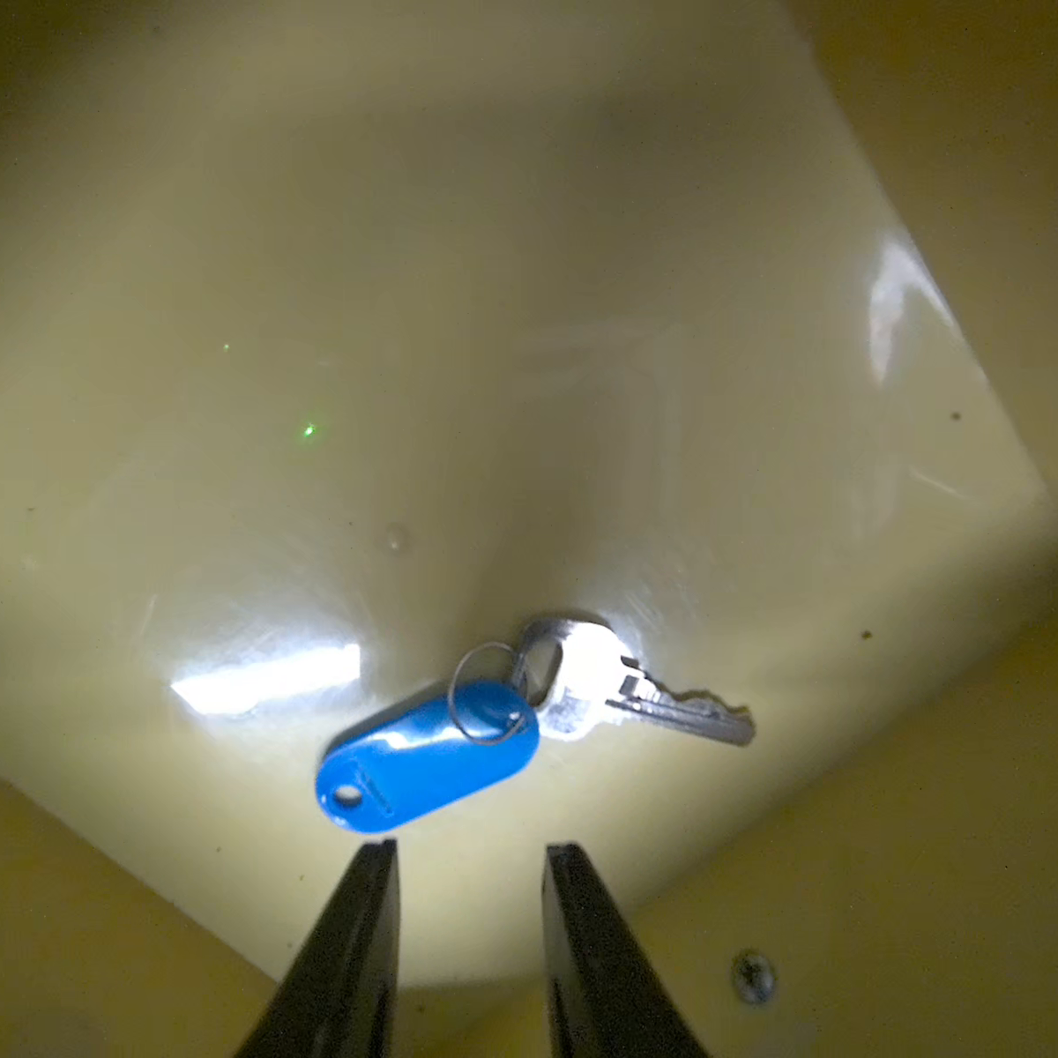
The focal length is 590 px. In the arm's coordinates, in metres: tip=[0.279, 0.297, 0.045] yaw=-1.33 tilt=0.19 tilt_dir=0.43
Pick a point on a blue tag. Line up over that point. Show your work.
Blue tag: pixel (403, 769)
Where the gripper would land: (493, 768)
Error right in the image ≈ -0.018 m
Error up in the image ≈ 0.000 m
Image right, in the arm's axes = (cos(yaw), sin(yaw)) = (cos(-1.33), sin(-1.33)) = (0.238, -0.971)
Image up, in the arm's axes = (-sin(yaw), cos(yaw)) = (0.971, 0.238)
Move = error right · image right + error up · image up = -0.018 · (0.238, -0.971) + 0.000 · (0.971, 0.238) = (-0.004, 0.017) m
Target = tip + move = (0.279, 0.297) + (-0.004, 0.017) = (0.275, 0.314) m
Distance to move = √((-0.004)² + 0.017²) = 0.017 m
Lined up already (within 0.02 m)? 0.017 < 0.02, so yes
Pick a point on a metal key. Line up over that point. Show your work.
Metal key: pixel (603, 689)
Where the gripper would land: (493, 768)
Error right in the image ≈ 0.021 m
Error up in the image ≈ 0.014 m
Image right, in the arm's axes = (cos(yaw), sin(yaw)) = (cos(-1.33), sin(-1.33)) = (0.238, -0.971)
Image up, in the arm's axes = (-sin(yaw), cos(yaw)) = (0.971, 0.238)
Move = error right · image right + error up · image up = 0.021 · (0.238, -0.971) + 0.014 · (0.971, 0.238) = (0.019, -0.017) m
Target = tip + move = (0.279, 0.297) + (0.019, -0.017) = (0.298, 0.280) m
Distance to move = √(0.019² + (-0.017)²) = 0.025 m
Lined up already (within 0.02 m)? 0.025 ≥ 0.02, so no
